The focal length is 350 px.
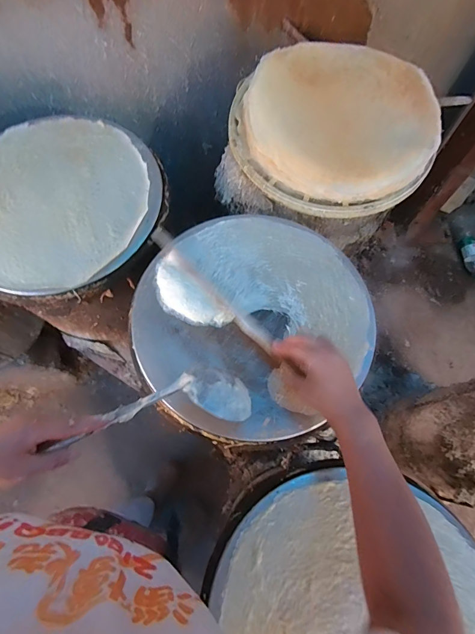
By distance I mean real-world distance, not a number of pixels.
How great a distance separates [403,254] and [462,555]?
135.6cm

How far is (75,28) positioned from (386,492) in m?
1.07

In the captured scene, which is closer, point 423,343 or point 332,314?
point 332,314

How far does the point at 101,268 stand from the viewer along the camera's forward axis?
572mm

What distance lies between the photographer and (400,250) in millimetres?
1584

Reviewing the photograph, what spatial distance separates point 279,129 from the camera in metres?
0.63

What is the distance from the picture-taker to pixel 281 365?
0.51 m

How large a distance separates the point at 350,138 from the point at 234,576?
71.0 centimetres

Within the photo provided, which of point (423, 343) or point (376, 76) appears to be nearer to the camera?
point (376, 76)

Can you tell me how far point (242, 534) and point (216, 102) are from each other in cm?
104.2

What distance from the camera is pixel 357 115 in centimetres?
64.4

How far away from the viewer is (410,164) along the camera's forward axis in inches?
23.92

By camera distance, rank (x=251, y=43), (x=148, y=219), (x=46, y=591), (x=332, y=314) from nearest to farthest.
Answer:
(x=46, y=591) < (x=332, y=314) < (x=148, y=219) < (x=251, y=43)

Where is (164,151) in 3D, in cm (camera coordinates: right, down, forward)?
(-23.2, -52.6, 110.1)

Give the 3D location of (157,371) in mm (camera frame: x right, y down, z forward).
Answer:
(-118, 80, 510)

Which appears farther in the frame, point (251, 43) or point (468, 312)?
point (468, 312)

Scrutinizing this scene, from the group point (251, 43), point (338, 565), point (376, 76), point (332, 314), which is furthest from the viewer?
point (251, 43)

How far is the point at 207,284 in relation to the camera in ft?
1.80

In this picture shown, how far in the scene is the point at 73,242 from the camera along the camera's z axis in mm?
584

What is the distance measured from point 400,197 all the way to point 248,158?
0.30m

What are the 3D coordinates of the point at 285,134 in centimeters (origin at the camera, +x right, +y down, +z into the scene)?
(8.6, -32.8, 62.4)

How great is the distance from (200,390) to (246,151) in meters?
0.51

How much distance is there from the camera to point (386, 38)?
0.97m
